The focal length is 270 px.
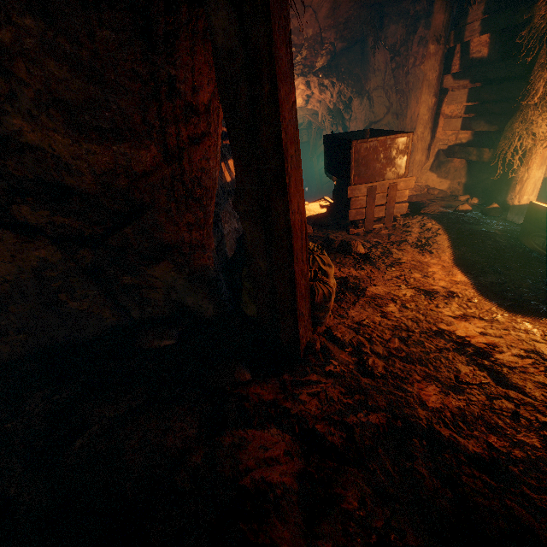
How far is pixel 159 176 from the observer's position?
2.32m

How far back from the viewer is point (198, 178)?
2539mm

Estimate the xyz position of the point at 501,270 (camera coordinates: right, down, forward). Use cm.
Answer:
(296, -4, 355)

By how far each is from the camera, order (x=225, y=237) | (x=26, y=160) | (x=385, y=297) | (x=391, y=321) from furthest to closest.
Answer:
(x=225, y=237)
(x=385, y=297)
(x=391, y=321)
(x=26, y=160)

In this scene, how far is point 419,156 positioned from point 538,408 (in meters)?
6.22

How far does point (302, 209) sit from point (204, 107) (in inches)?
50.5

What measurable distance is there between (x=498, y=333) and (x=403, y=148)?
324 cm

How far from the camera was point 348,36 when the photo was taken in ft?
25.5

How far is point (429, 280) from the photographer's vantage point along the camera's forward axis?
351 centimetres

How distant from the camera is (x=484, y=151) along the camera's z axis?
5223 mm

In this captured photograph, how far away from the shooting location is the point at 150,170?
2.27 metres

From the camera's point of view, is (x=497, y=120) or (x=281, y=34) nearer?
(x=281, y=34)

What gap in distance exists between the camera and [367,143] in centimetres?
433

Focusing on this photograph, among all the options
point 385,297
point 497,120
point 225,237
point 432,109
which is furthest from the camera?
point 432,109

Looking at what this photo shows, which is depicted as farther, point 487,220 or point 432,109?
point 432,109

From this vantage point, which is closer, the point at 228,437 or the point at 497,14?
the point at 228,437

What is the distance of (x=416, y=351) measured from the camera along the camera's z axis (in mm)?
2484

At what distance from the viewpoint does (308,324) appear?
247 cm

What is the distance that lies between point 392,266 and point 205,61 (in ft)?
10.3

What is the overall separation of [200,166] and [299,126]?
1256cm

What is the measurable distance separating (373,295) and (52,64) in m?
3.49

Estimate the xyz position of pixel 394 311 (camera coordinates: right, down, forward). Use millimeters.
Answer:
(1346, 423, 3043)

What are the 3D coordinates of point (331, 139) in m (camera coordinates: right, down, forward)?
(1.08, -2.50, 5.11)
